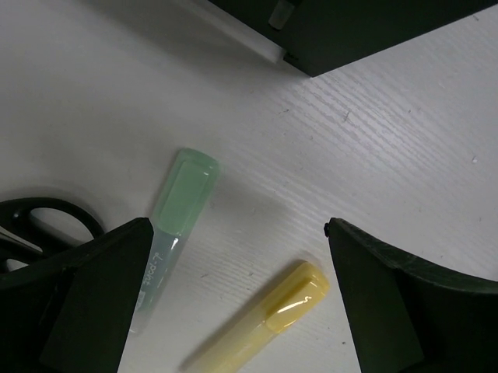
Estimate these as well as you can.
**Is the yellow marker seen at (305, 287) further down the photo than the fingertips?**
yes

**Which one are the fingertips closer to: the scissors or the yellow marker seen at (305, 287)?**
the yellow marker

